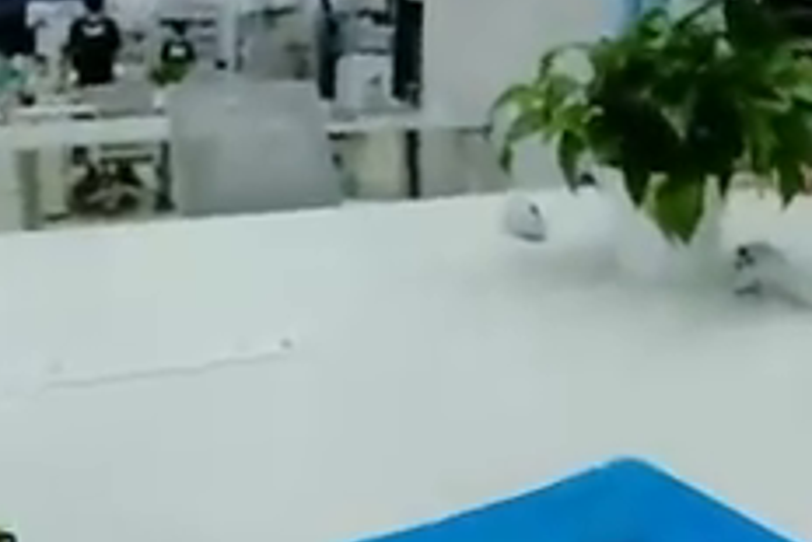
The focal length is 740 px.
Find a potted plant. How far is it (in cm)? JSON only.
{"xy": [691, 99], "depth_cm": 69.2}
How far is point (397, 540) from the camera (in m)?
0.269
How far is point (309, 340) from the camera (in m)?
0.631
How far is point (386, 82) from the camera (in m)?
3.520
